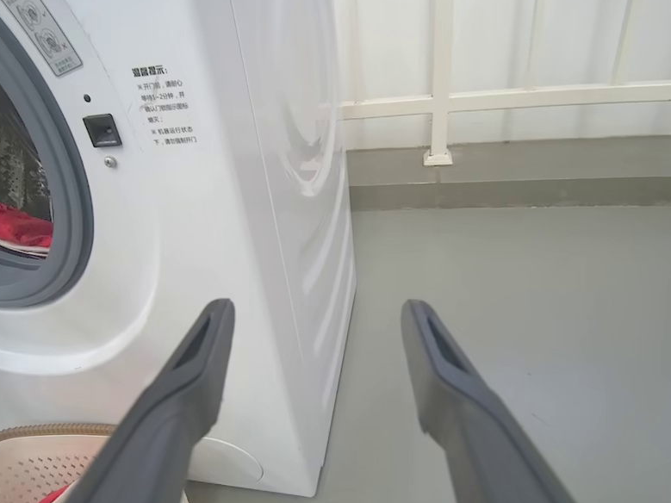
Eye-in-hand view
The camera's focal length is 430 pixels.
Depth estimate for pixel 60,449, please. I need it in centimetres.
That's 44.9 cm.

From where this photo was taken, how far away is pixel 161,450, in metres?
It's about 0.060 m away.

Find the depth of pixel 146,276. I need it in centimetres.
I'd estimate 31.6 cm.

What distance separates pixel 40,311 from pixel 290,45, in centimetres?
Close to 33.7 cm.

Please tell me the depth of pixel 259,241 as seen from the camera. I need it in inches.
Somewhere near 11.4 in.

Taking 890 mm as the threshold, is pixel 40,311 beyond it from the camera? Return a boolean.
False

